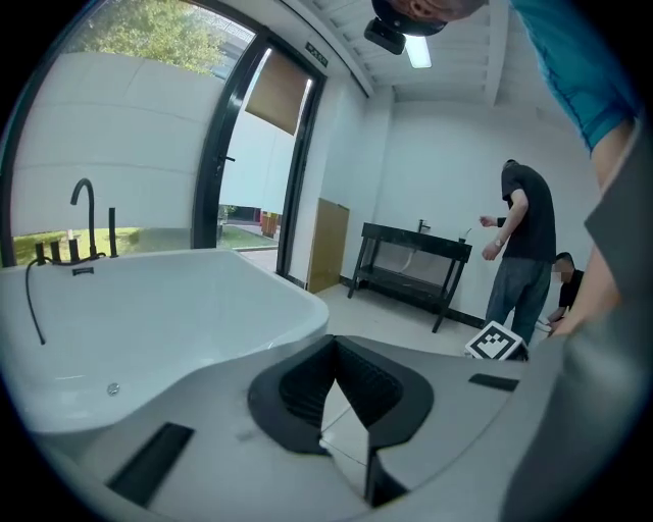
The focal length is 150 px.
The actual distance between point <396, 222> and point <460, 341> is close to 150 centimetres.
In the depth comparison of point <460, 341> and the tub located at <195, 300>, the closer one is the tub located at <195, 300>.
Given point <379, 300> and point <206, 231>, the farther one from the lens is point <379, 300>.
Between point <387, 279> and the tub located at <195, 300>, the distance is 152 centimetres.
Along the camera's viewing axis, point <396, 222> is 183 centimetres out.
